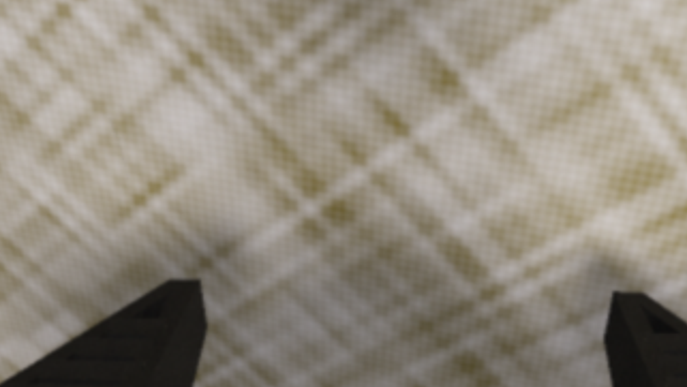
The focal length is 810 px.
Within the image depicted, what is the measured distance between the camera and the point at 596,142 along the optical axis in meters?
0.126

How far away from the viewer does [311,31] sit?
5.08 inches

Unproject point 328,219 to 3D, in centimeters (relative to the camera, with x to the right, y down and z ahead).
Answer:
(-0.3, 0.5, 15.0)

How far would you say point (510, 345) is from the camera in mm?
155

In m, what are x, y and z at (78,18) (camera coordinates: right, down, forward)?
(-0.045, -0.030, 0.140)

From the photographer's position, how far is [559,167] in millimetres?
130

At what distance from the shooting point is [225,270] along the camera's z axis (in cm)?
16.5

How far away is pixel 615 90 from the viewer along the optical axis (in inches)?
4.71

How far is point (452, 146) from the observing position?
0.134 m

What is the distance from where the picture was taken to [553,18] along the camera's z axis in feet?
0.381

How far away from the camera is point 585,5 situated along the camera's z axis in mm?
114
